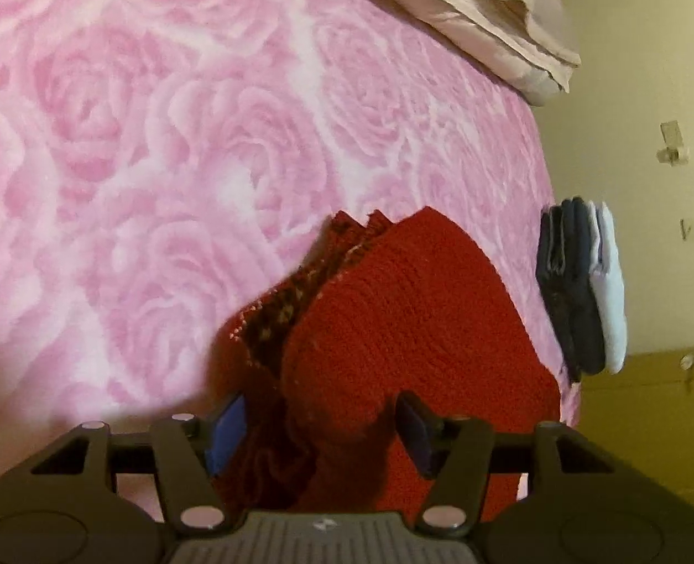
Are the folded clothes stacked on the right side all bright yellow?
No, they are dark and whitish.
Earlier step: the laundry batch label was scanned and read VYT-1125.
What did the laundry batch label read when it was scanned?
The laundry batch label read VYT-1125.
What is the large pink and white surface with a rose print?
A bedspread
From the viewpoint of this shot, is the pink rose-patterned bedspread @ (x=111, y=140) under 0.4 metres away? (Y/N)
Y
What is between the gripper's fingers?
A folded red knitted garment is between the fingers.
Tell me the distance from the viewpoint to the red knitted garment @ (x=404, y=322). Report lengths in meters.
0.167 metres
